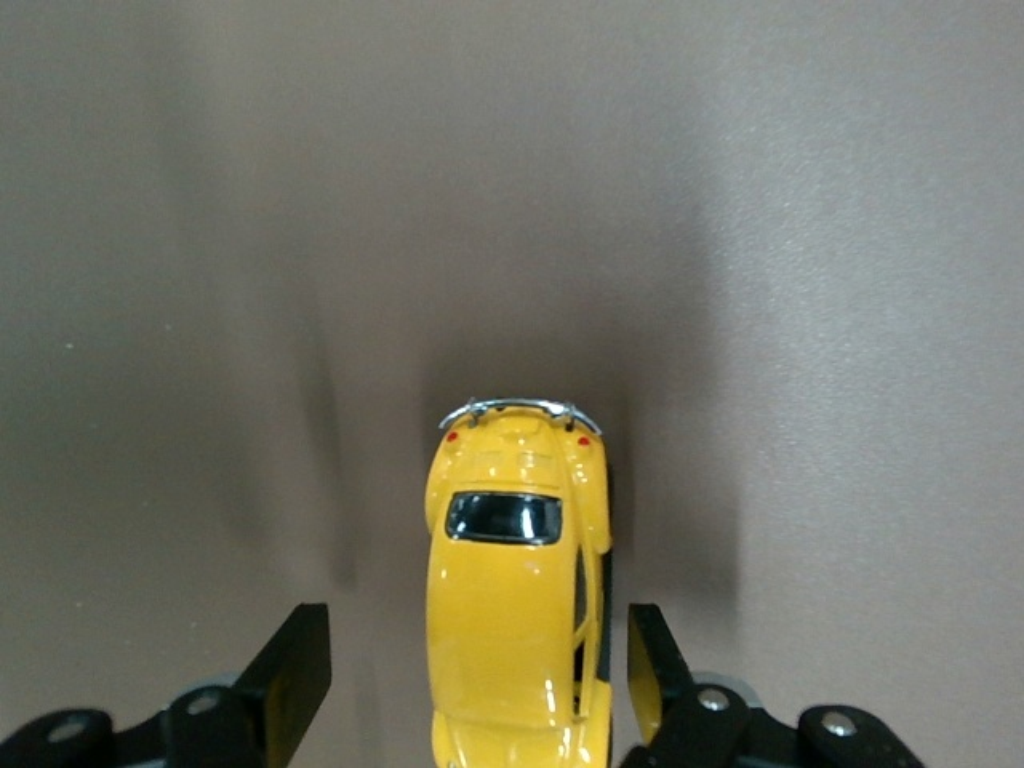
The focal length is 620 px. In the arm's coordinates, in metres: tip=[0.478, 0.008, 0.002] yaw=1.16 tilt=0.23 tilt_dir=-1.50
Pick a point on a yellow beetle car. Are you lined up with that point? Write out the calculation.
Yellow beetle car: pixel (516, 600)
Spot straight below the gripper: (478, 625)
Error right in the picture ~ 0.015 m
Error up in the picture ~ 0.021 m
Picture right, in the arm's axes = (cos(yaw), sin(yaw)) = (cos(1.16), sin(1.16)) = (0.399, 0.917)
Picture up, in the arm's axes = (-sin(yaw), cos(yaw)) = (-0.917, 0.399)
Move = error right * picture right + error up * picture up = 0.015 * (0.399, 0.917) + 0.021 * (-0.917, 0.399) = (-0.013, 0.022) m
New position = tip + move = (0.478, 0.008) + (-0.013, 0.022) = (0.465, 0.030) m
Distance to move = sqrt((-0.013)**2 + 0.022**2) = 0.026 m
Lined up (within 0.02 m)? 0.026 >= 0.02, so no
